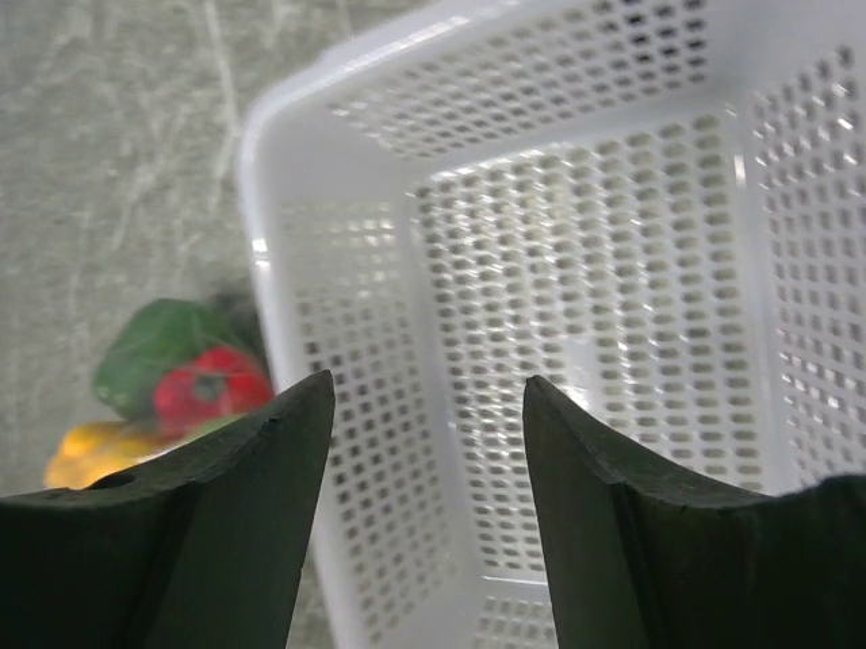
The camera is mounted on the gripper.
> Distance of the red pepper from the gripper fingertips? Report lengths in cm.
26.5cm
